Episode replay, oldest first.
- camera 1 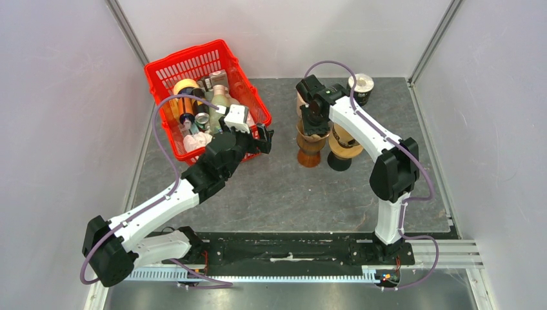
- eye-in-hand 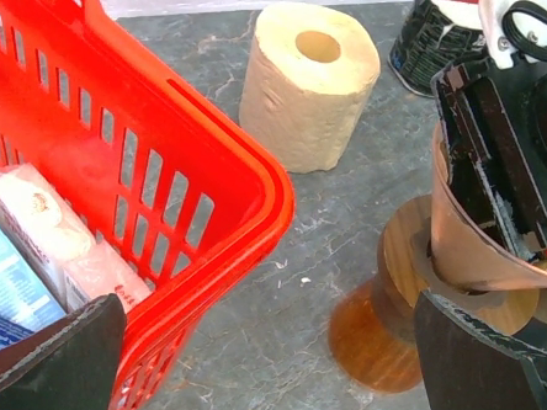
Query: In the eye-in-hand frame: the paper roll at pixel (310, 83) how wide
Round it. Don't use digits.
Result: Four inches.
